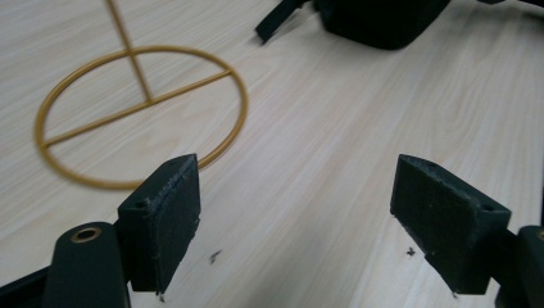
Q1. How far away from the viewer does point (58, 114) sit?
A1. 21.6 centimeters.

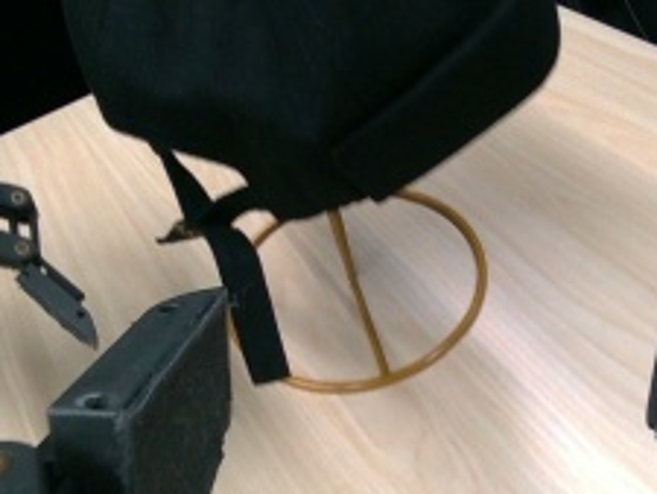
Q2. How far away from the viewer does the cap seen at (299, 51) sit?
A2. 19.4 centimeters.

